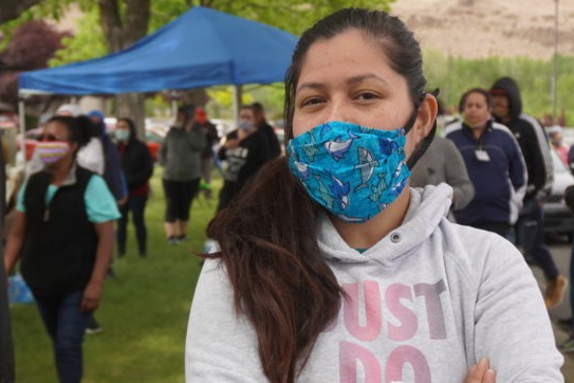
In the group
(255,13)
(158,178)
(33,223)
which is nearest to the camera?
(33,223)

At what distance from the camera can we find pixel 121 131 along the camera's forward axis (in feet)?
44.2

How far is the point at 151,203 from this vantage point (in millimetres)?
23994

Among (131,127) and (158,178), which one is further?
(158,178)

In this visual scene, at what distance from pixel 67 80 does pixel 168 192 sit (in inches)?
120

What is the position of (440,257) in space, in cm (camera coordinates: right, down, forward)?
(27, 12, 187)

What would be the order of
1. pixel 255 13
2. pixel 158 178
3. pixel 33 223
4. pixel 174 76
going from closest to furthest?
pixel 33 223
pixel 174 76
pixel 255 13
pixel 158 178

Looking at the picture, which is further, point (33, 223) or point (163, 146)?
point (163, 146)

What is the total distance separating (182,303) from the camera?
1007cm

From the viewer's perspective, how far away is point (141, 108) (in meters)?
21.4

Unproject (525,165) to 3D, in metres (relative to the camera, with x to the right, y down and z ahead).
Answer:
(1.74, -0.19, 7.69)

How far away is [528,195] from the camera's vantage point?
8210 mm

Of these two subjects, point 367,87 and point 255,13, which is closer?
point 367,87

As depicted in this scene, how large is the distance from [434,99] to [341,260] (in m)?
0.39

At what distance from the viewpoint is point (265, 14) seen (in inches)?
1125

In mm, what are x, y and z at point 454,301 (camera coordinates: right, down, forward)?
(290, 190, 1840)

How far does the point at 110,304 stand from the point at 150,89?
3015 mm

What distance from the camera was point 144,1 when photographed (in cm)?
2122

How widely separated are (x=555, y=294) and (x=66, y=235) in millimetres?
4502

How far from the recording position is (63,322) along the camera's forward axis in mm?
5746

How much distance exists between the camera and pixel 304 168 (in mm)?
1874

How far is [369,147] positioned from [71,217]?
163 inches

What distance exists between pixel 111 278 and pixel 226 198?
5.31ft
